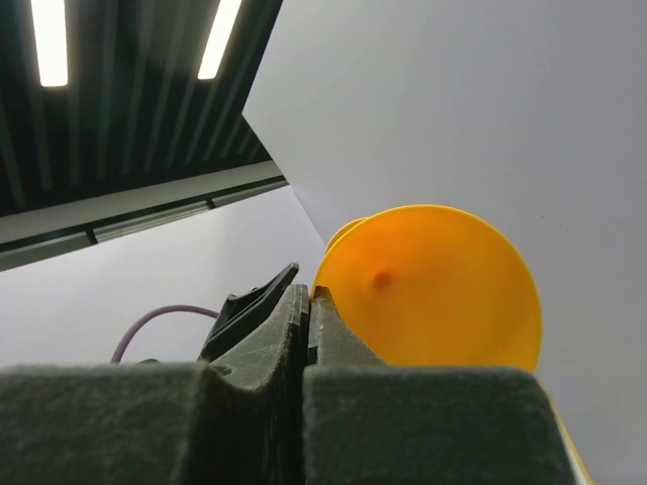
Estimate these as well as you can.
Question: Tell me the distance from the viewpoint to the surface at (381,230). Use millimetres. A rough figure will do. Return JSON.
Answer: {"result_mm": 175}

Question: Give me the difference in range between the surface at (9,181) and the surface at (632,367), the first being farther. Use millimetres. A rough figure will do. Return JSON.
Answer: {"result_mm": 1475}

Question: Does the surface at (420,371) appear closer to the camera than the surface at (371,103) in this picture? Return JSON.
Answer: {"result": true}

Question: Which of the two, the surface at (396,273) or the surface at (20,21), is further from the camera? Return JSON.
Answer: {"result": "surface at (20,21)"}

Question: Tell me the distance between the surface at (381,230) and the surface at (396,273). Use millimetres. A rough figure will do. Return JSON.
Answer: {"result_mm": 25}

